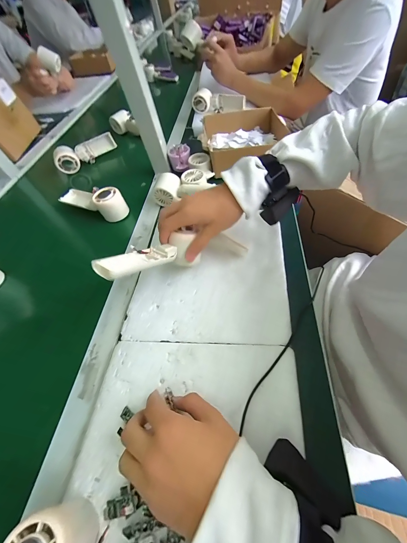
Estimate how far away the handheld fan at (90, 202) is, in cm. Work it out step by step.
Opposite edges: (69, 189), (128, 214)
True size ≈ 14.2 cm
Size in pixels = √((128 - 69)² + (214 - 189)²) = 64 px
Focal length ≈ 230 px
Distance from the camera = focal length · true size / size in pixels = 230 · 14.2 / 64 = 51.0 cm
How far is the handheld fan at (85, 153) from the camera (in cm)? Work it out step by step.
Opposite edges: (54, 163), (117, 145)
True size ≈ 18.8 cm
Size in pixels = √((117 - 54)² + (163 - 145)²) = 66 px
Distance from the camera = focal length · true size / size in pixels = 230 · 18.8 / 66 = 65.5 cm
